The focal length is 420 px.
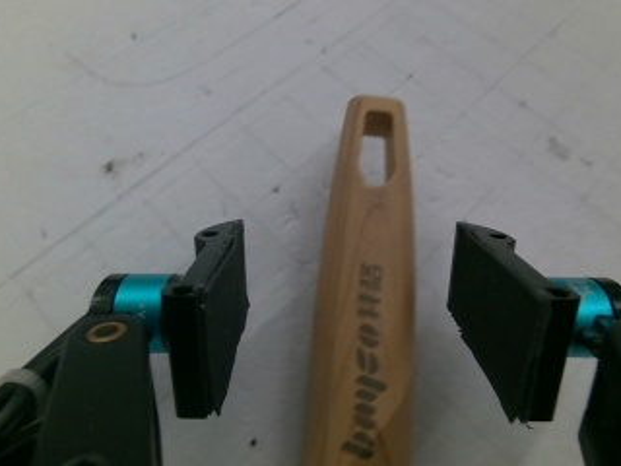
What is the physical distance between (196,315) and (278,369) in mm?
48

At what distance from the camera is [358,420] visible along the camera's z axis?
0.085m

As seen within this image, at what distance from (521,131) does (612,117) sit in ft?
0.117

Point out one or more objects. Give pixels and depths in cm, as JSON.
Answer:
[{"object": "wooden handle", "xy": [363, 292], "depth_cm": 9.6}]

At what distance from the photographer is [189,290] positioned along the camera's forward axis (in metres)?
0.071

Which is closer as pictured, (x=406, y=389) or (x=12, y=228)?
(x=406, y=389)

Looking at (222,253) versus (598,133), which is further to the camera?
(598,133)

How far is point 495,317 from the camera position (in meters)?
0.080

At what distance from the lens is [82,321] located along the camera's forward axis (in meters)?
0.070

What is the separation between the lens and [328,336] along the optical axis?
0.094 m

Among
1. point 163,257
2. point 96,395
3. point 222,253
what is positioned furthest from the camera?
point 163,257

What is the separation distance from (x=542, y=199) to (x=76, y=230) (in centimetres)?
14.5

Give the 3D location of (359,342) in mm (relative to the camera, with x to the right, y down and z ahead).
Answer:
(11, 24, 92)

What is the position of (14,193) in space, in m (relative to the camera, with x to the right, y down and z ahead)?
(-0.092, -0.012, 0.129)

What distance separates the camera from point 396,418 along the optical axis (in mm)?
86

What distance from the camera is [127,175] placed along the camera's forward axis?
0.133 meters

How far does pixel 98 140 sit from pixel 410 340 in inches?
4.58

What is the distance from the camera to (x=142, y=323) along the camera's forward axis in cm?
6.9
